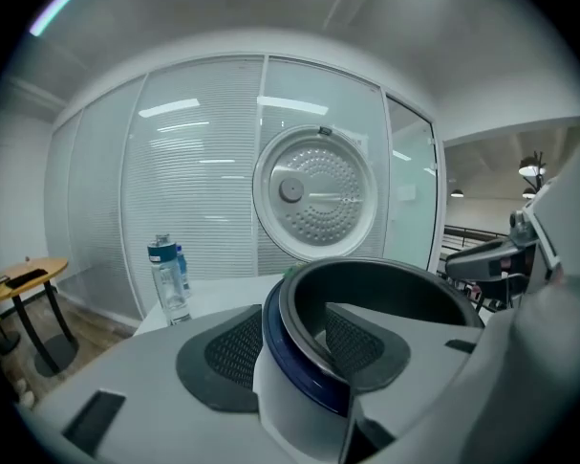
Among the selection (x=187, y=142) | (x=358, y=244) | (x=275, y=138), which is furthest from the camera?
(x=187, y=142)

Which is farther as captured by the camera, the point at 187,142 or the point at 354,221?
the point at 187,142

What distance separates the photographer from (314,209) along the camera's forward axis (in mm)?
268

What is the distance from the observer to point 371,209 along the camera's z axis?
0.977 feet

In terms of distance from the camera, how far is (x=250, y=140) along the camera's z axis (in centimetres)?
83.6

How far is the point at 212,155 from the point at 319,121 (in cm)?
78.0

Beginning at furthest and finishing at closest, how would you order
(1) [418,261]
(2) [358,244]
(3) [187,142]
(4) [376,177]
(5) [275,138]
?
(1) [418,261], (4) [376,177], (3) [187,142], (2) [358,244], (5) [275,138]

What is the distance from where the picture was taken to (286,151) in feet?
0.788

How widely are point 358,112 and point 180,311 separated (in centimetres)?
160.0

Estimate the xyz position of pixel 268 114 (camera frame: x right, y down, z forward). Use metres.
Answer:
(-0.154, -0.803, 0.824)

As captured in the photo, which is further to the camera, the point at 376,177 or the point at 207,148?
the point at 376,177

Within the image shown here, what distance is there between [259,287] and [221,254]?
0.477 meters

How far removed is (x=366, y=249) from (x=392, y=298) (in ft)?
3.494

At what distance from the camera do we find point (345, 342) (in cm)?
7.9

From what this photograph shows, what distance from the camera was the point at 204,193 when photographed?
83.4 cm

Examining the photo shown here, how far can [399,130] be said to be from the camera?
1080 millimetres

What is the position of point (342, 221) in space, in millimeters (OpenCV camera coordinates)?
(109, -22, 289)

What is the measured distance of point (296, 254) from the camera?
0.250 meters

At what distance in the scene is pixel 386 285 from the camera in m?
0.192

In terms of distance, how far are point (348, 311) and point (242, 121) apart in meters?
1.127

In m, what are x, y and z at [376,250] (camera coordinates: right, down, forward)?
(0.768, 0.161, 1.155)

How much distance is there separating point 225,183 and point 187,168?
0.285 metres

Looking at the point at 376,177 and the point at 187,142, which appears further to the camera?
the point at 376,177
